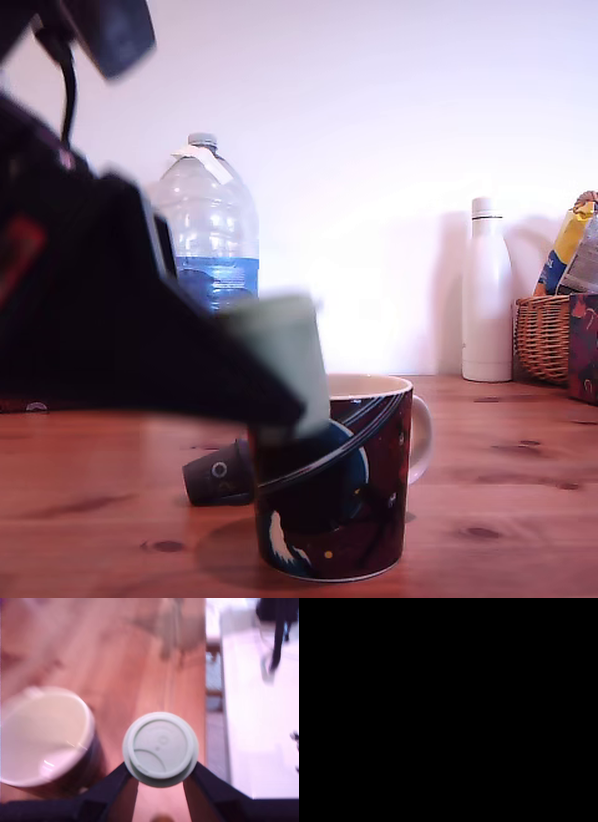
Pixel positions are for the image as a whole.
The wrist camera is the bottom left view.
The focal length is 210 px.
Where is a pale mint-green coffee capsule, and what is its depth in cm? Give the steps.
Location: (161, 748)
Edges: (122, 749), (198, 749)
Size in the image = 198 - 122 = 76 px
Physical size ≈ 3.5 cm
Distance = focal length * physical size / size in the image = 210 * 3.5 / 76 = 9.7 cm
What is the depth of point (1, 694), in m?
0.293
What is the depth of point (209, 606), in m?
0.389
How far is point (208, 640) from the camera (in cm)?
33.4
